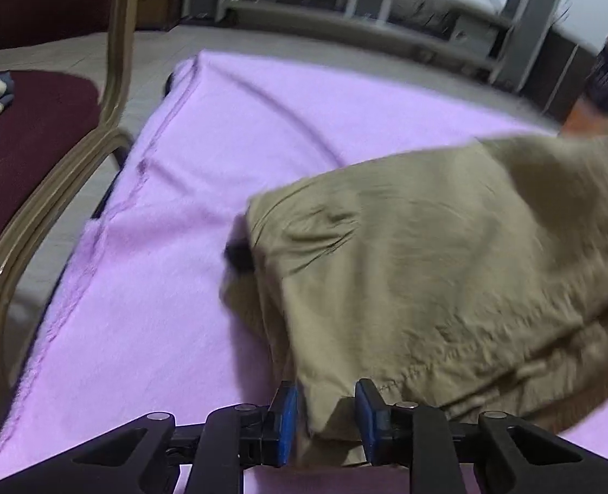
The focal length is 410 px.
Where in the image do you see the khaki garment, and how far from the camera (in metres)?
(462, 280), 0.170 metres

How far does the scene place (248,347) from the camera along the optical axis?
0.208 meters

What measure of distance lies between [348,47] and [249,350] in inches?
87.88

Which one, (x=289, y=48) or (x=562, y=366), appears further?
(x=289, y=48)

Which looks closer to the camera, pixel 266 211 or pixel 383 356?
pixel 383 356

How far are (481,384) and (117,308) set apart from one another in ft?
0.624

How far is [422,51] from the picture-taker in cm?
217.9

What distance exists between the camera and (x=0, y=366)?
0.188 m

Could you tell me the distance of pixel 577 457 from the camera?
0.060 meters

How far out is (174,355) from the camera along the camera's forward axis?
196 mm

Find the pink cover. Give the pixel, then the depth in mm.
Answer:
(229, 139), 362 mm

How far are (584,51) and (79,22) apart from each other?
2.471 m

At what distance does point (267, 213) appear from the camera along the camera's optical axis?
199 millimetres

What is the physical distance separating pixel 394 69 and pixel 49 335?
6.838ft

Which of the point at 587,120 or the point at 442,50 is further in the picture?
the point at 442,50

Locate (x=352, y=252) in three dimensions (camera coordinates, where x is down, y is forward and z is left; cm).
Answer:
(0.3, 17.5, -2.1)

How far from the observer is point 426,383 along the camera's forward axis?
0.139m

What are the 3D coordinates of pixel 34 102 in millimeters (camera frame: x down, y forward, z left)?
(-139, 291, 246)

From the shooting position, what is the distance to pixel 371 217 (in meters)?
0.186
